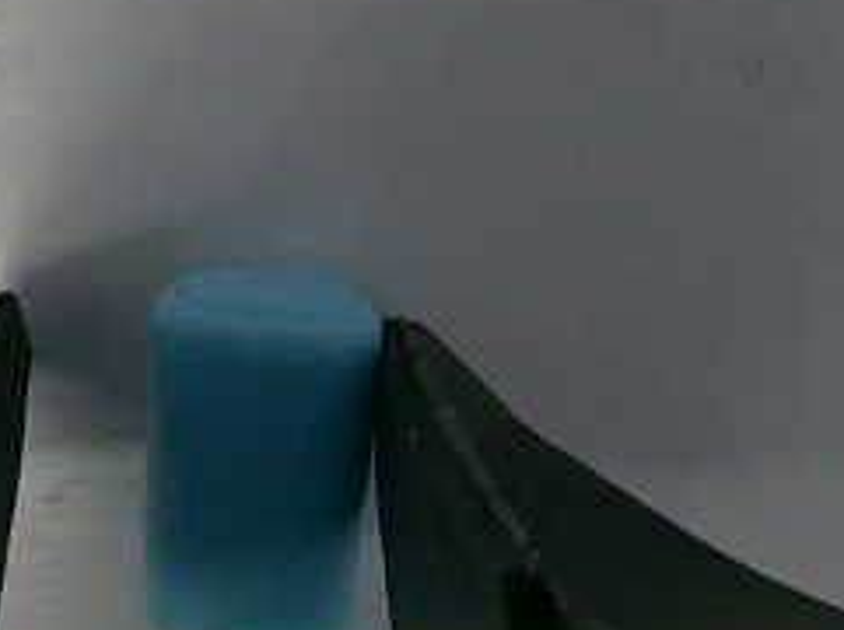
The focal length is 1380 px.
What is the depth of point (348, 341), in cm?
13.3
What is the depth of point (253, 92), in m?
0.142
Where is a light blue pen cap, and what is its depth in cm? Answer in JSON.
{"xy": [264, 355], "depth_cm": 13.2}
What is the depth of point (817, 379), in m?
0.149
